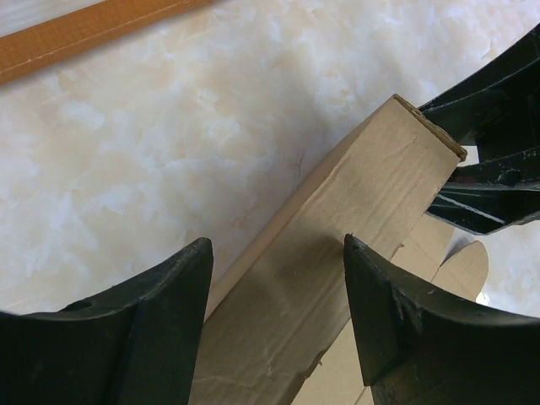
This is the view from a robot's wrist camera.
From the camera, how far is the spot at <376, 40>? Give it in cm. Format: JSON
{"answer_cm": 28.7}
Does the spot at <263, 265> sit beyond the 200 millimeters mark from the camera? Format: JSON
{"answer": false}
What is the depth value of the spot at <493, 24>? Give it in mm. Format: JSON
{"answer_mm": 334}
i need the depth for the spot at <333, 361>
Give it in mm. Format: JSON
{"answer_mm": 242}
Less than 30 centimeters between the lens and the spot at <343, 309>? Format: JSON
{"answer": true}
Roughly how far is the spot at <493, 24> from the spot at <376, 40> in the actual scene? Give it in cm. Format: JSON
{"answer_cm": 14.9}
